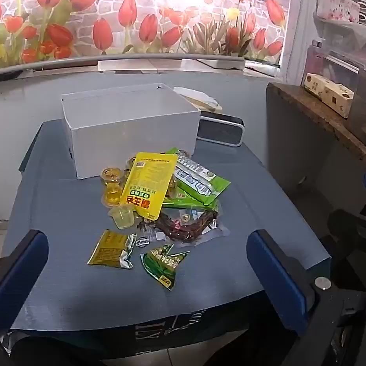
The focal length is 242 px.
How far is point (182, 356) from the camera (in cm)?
64.6
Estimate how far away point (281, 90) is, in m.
0.793
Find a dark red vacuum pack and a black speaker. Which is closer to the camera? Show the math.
Dark red vacuum pack: at (185, 226), depth ≈ 39.0 cm
Black speaker: at (220, 129), depth ≈ 62.0 cm
Depths: 39.0 < 62.0
Closer: dark red vacuum pack
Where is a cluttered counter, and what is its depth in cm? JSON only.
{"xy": [350, 118], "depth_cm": 54.0}
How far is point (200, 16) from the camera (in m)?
0.687
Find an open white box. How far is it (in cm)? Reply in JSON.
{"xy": [130, 131], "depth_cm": 47.5}
